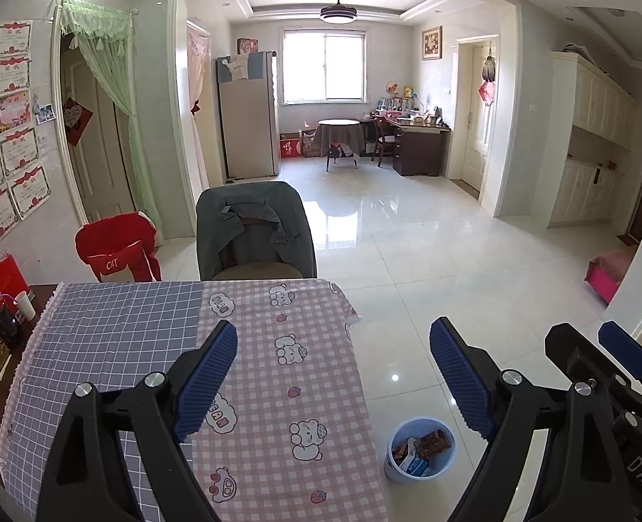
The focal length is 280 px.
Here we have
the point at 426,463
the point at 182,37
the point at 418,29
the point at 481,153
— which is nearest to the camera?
the point at 426,463

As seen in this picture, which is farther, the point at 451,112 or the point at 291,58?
the point at 291,58

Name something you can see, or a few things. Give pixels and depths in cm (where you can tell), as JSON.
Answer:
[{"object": "paper cup", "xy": [23, 305]}, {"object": "blue checked cloth", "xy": [115, 329], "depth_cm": 58.5}, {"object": "small blue waste bin", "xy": [420, 450], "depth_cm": 84.2}, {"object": "grey jacket", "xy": [251, 230], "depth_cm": 129.9}, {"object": "table", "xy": [277, 375], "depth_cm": 51.7}]

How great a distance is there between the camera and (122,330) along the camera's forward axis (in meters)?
0.584

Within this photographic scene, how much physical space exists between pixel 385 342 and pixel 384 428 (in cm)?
50.2

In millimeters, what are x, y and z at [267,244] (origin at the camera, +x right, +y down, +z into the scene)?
(-259, -81, 1328)

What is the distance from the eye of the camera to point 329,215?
269.6cm

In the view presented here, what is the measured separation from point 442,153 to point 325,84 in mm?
2334

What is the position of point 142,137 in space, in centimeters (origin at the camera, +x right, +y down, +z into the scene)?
(-150.5, -99.7, 181.9)

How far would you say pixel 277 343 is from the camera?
0.585 metres

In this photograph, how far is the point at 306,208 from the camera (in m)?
2.840

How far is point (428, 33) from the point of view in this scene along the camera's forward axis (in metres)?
3.130

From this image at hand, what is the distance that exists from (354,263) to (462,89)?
2954 mm

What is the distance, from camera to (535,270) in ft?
6.045

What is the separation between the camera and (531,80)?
1759 millimetres

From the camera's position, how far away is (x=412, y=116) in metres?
3.727

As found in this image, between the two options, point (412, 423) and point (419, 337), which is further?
point (419, 337)

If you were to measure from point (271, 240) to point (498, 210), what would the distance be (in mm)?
2599
